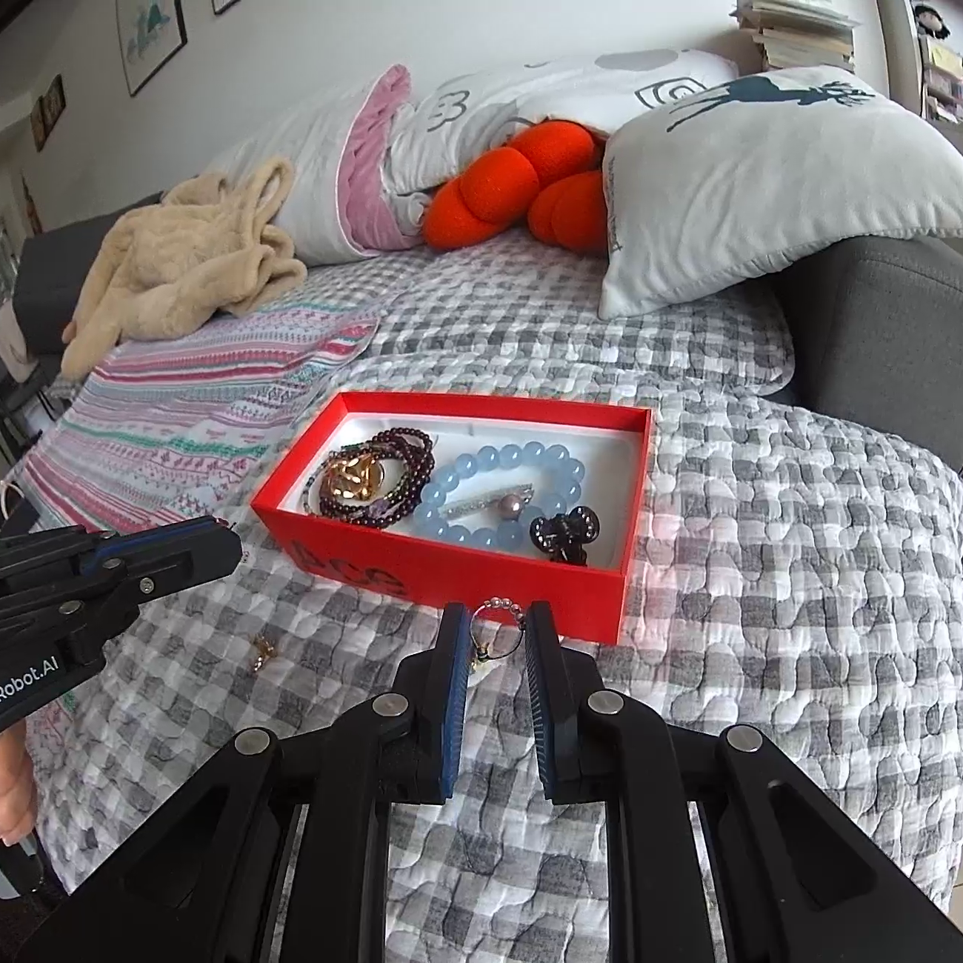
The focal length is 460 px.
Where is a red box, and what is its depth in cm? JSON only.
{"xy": [429, 573], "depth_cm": 18.9}
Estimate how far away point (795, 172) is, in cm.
22.3
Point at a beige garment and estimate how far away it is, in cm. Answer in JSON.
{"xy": [190, 255], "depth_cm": 73.9}
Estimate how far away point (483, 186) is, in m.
0.557
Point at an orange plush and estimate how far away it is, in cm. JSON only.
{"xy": [540, 175], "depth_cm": 55.8}
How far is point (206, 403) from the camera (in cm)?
54.9
